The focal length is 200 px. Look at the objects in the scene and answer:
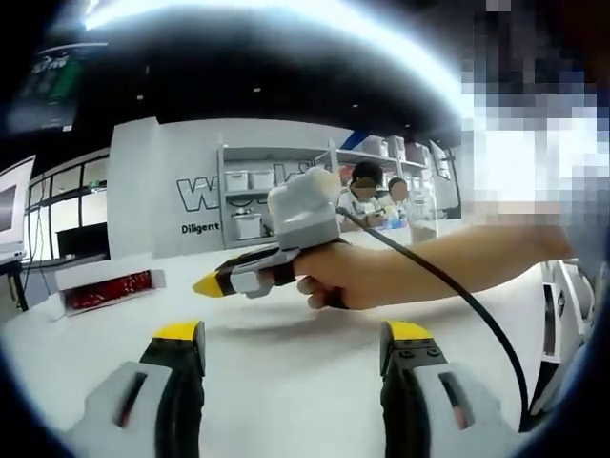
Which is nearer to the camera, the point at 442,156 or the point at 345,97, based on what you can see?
the point at 442,156

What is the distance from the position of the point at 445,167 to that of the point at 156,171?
3.489m

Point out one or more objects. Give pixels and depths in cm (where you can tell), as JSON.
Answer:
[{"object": "lettered wall", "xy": [191, 196], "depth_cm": 227.8}, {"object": "black cable", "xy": [467, 296]}, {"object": "white table", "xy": [287, 372], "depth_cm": 13.9}, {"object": "long white box", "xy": [110, 289]}]

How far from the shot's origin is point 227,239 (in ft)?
6.829

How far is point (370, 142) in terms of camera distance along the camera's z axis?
10.866 ft

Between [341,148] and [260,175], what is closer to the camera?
[260,175]

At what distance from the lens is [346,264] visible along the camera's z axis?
0.194 m

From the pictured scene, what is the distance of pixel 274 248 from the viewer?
241 mm

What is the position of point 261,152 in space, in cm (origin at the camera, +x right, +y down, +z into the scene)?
(-52.5, -102.5, 239.7)

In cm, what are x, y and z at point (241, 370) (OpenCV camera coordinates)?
(-5.3, 11.9, 14.0)

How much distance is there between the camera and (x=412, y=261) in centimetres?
17.5

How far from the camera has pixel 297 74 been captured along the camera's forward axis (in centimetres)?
217.2

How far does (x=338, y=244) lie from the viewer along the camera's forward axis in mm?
211

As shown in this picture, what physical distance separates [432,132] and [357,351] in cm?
538.5

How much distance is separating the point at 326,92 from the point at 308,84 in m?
0.367

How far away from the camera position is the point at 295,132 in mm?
2996

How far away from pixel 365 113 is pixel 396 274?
13.102ft

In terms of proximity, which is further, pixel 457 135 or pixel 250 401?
pixel 457 135
